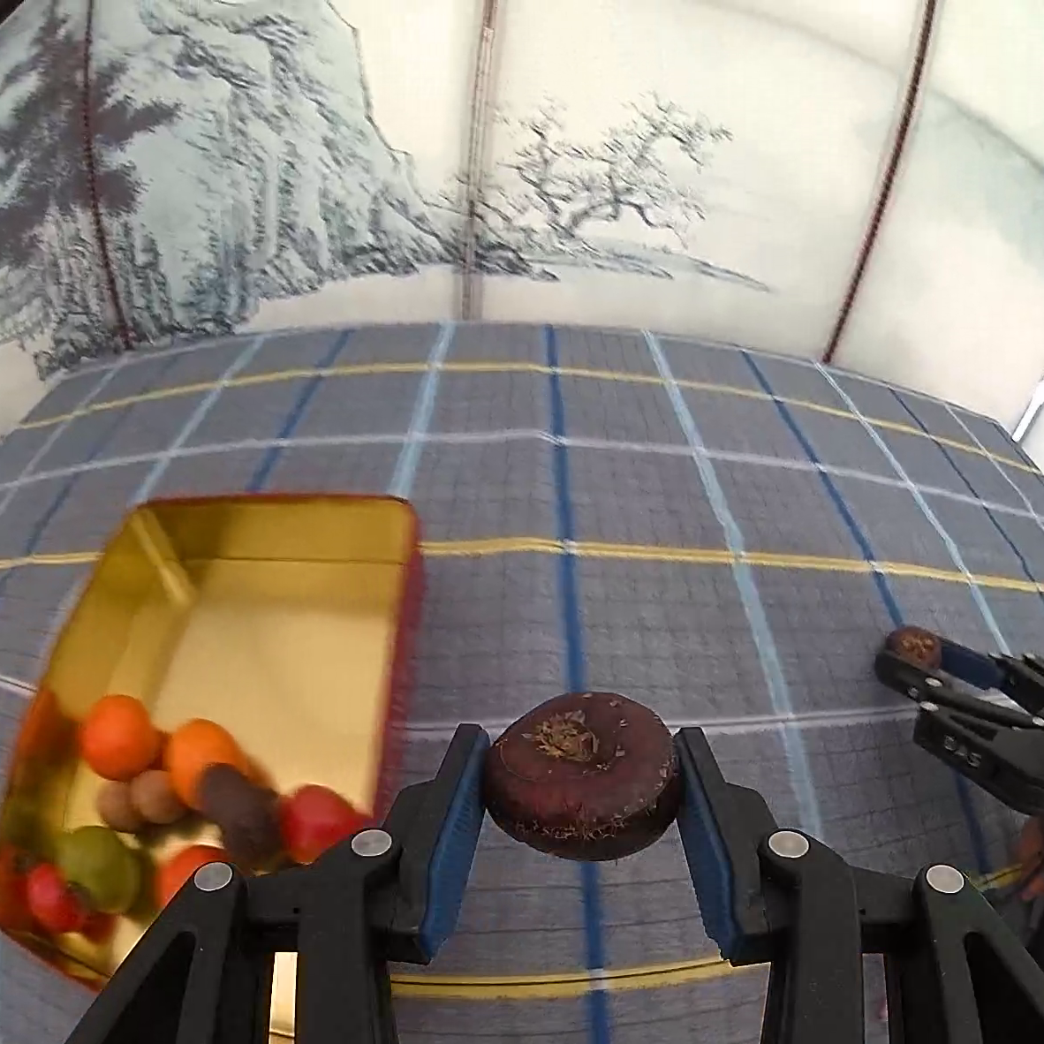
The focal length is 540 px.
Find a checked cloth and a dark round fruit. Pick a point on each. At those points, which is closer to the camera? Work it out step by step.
Checked cloth: at (664, 495), depth ~ 34.4 cm
Dark round fruit: at (580, 789), depth ~ 9.6 cm
Comparison: 9.6 < 34.4
Answer: dark round fruit
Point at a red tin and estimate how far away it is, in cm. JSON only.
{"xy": [240, 619], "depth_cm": 24.3}
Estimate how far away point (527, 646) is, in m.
0.257
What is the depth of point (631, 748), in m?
0.102
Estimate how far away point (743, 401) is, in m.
0.449
